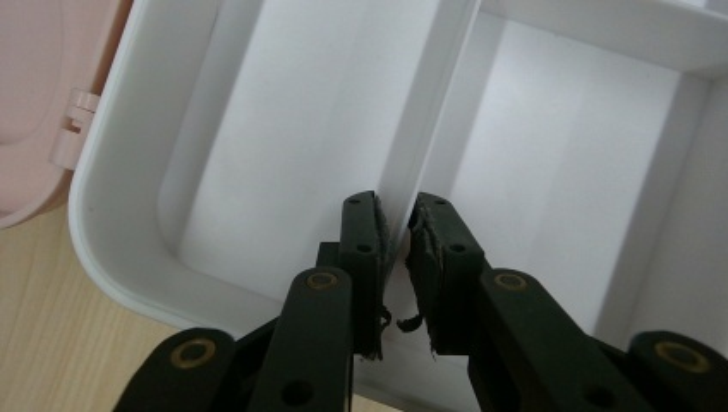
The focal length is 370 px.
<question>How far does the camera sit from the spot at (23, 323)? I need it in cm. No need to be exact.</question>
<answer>23 cm</answer>
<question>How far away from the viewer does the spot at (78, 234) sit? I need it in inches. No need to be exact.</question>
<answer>3 in</answer>
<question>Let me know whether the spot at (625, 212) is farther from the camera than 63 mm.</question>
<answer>yes</answer>
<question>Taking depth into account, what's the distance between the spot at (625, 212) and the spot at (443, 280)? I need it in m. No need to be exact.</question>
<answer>0.12 m</answer>
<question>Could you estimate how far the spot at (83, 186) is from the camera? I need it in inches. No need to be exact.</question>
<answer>3 in</answer>
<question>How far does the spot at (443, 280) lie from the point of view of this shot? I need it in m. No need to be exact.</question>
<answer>0.08 m</answer>
